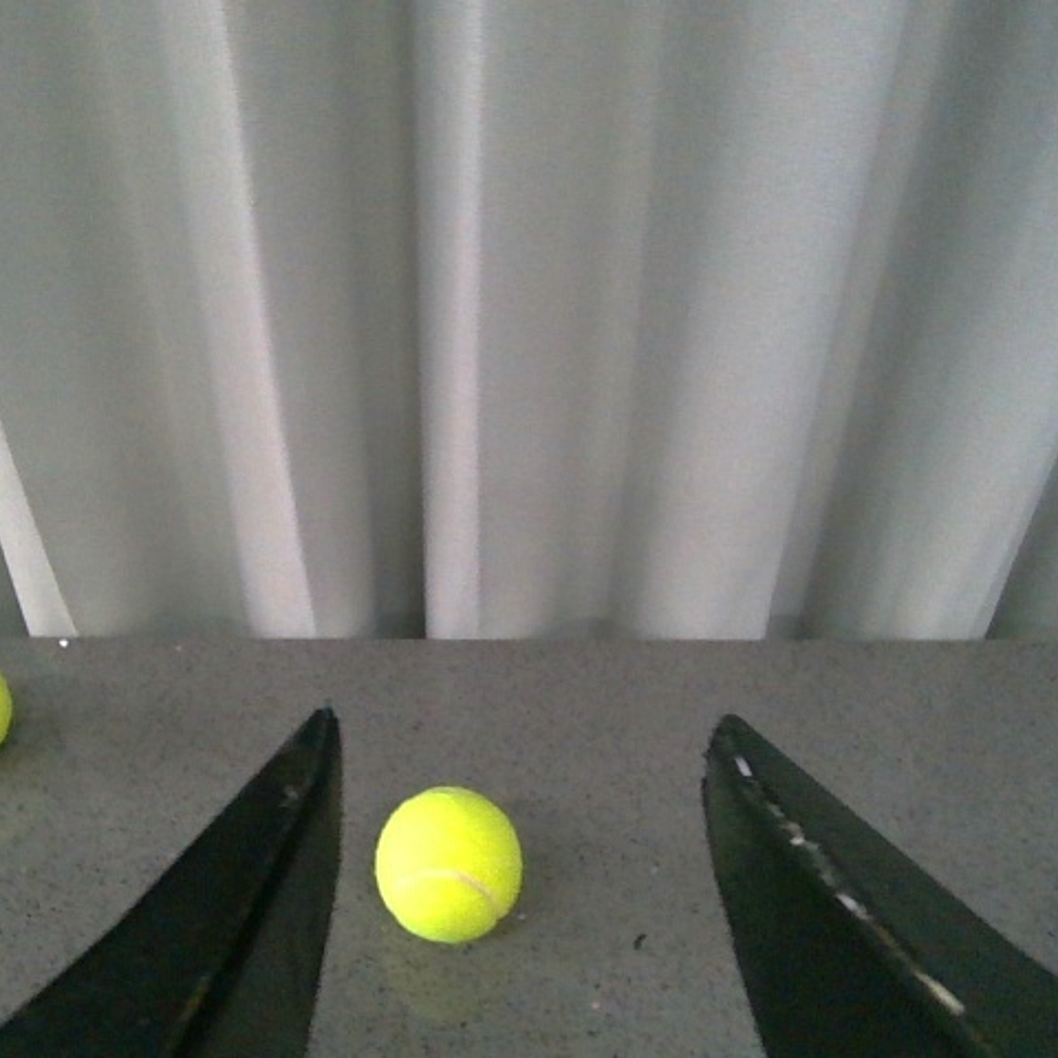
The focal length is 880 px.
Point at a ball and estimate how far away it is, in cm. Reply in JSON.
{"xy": [448, 865], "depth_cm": 37.8}
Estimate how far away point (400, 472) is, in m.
0.577
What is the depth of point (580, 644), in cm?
60.7
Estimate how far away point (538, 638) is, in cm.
62.5
